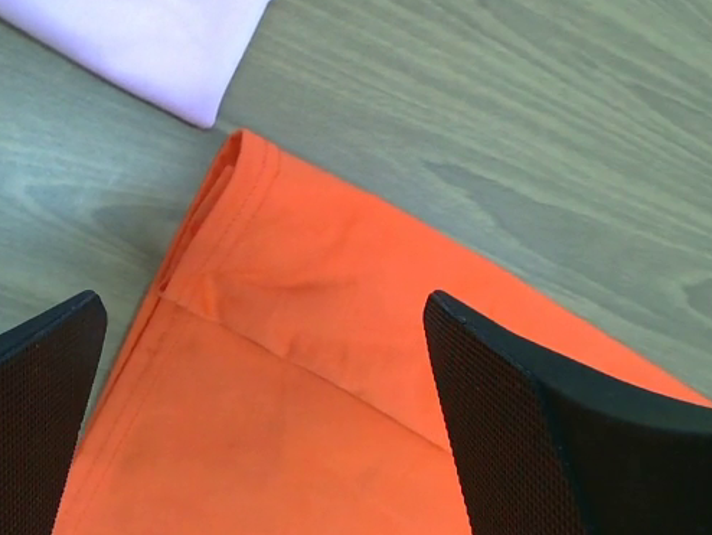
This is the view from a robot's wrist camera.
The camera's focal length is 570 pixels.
Give me the range from the camera to the orange cloth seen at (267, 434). [meters] Roughly is fine. Number only. 0.26
